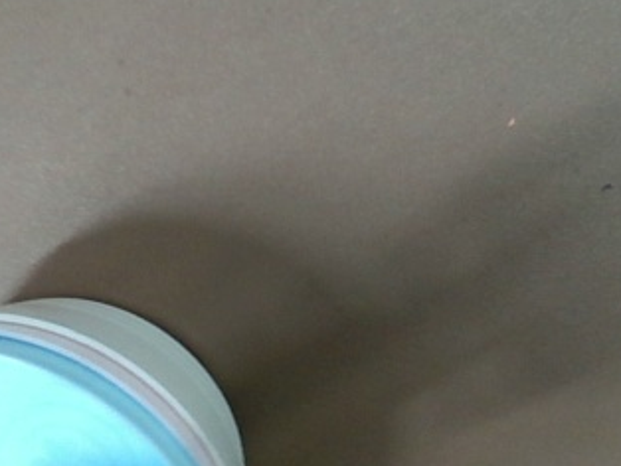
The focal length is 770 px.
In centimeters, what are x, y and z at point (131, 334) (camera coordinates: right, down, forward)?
(-4.3, 2.4, 17.8)

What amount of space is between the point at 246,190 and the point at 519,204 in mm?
64

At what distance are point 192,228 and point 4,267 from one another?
2.18 inches

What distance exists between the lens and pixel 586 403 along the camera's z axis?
18.9cm

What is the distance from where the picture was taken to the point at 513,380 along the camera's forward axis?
0.626ft

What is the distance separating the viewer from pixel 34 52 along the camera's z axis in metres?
0.191

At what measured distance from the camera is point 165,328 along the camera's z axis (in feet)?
0.651

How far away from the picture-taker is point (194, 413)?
161mm

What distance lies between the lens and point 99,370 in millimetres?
151

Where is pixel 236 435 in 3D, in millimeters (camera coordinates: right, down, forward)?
(-19, 51, 189)

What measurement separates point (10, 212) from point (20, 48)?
0.042 metres

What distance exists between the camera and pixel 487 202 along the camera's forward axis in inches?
7.21

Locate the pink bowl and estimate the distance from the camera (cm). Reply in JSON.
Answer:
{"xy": [216, 451], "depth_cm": 15.9}

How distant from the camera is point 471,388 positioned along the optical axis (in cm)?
19.3

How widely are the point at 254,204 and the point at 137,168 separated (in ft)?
0.103

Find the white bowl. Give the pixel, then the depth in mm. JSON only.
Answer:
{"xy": [141, 338], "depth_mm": 178}
